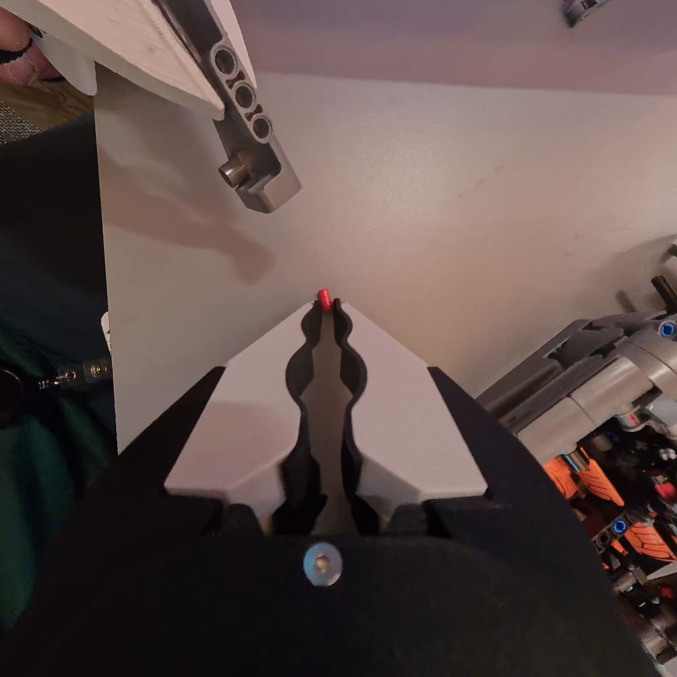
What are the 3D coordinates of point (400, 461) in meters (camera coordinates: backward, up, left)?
(-0.070, -0.026, -0.013)

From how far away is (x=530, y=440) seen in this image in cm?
12.4

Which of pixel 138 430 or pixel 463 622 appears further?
pixel 138 430

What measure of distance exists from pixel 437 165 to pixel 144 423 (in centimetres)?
18.3

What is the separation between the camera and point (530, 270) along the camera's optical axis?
0.540ft

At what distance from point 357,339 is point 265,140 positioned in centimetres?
6.4

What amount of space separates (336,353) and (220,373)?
0.07m

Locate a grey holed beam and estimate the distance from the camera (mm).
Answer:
(250, 120), 89 mm

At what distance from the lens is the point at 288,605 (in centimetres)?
4.5

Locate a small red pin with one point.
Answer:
[324,298]

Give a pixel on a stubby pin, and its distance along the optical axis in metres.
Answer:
(233,173), 0.104 metres

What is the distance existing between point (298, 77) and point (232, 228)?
7.5 centimetres

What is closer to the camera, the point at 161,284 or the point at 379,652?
the point at 379,652

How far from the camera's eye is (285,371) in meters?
0.09

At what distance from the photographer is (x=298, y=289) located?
15.5 cm

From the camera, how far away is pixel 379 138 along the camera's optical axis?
153 mm

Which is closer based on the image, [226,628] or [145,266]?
[226,628]

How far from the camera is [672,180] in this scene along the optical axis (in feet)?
0.55

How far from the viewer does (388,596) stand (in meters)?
0.05

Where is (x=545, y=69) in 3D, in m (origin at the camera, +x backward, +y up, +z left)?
(-0.158, 0.127, -0.096)
